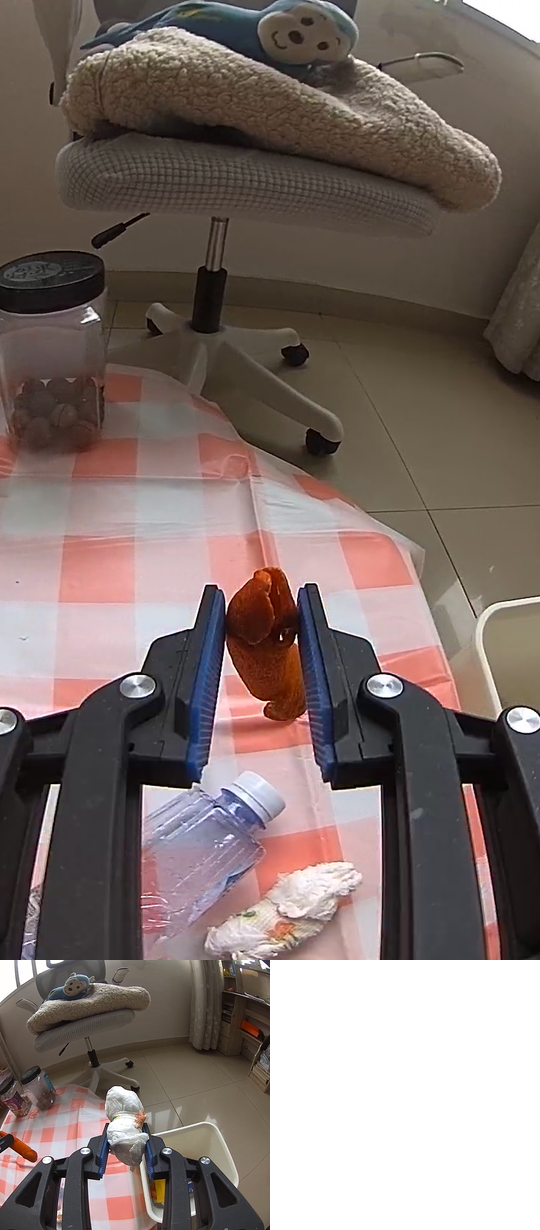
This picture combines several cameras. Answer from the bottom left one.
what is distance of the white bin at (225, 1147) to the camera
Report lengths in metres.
About 0.247 m.
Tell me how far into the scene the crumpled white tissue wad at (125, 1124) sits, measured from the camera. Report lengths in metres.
About 0.098 m.
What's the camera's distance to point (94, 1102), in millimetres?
About 451 mm.
